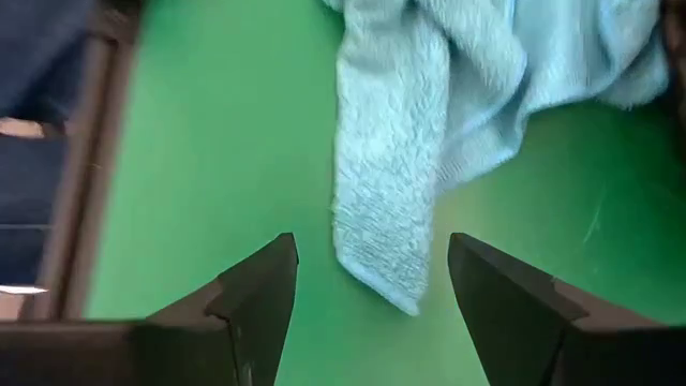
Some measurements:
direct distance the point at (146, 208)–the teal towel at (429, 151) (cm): 13
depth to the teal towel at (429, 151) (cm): 15
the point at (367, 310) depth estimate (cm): 16
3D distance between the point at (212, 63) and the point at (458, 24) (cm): 12
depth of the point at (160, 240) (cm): 16
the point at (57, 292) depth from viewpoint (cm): 15
